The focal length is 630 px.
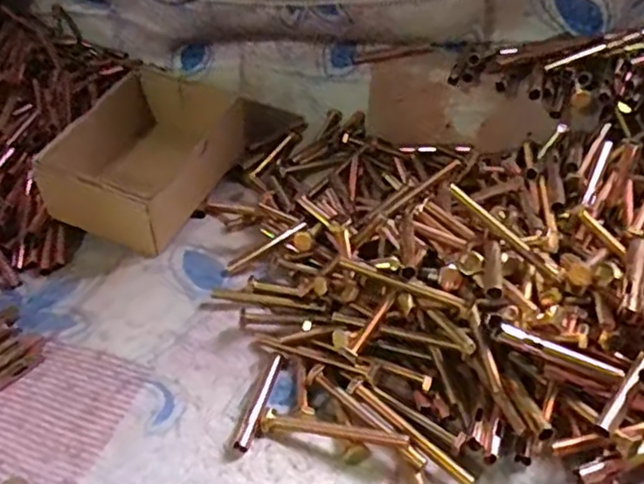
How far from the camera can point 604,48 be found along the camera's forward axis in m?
0.583

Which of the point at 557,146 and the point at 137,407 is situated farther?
the point at 557,146

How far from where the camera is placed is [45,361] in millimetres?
495

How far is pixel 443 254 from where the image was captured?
0.494 m

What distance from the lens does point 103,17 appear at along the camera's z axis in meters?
0.902

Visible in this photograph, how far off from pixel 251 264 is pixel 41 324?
187mm

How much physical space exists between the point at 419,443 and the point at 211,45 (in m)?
0.588

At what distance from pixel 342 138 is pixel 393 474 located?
0.406 metres

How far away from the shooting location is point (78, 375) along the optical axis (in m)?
0.489

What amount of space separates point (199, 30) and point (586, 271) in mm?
539

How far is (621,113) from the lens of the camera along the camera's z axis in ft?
1.933

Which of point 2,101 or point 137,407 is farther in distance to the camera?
point 2,101

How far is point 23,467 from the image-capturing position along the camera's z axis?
0.426 metres

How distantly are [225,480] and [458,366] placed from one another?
0.187 metres

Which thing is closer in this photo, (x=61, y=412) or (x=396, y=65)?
(x=61, y=412)

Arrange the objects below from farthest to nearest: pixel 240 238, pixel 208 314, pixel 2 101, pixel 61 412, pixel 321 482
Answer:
1. pixel 2 101
2. pixel 240 238
3. pixel 208 314
4. pixel 61 412
5. pixel 321 482

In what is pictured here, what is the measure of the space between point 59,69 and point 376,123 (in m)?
0.394

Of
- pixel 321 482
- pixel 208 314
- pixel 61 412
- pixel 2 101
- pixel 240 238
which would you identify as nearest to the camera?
pixel 321 482

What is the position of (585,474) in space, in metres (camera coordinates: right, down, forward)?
(0.161, 0.142, 0.388)

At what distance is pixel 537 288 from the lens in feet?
1.540

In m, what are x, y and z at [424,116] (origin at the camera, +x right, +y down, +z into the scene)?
(0.112, -0.137, 0.689)

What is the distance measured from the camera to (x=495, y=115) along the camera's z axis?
67.0cm

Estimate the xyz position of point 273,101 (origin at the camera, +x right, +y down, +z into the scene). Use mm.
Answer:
(-66, -189, 838)
